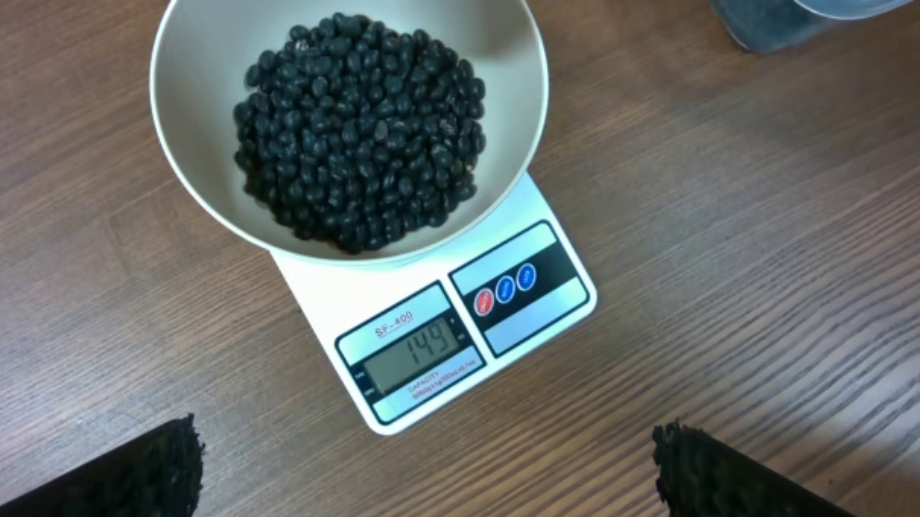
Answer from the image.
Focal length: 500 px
need to line the fingers up with the bowl near x=215, y=37, which way, left or right?
Left
Are my finger tips less than 300 mm off from the white scale near x=425, y=324? Return a boolean.
True
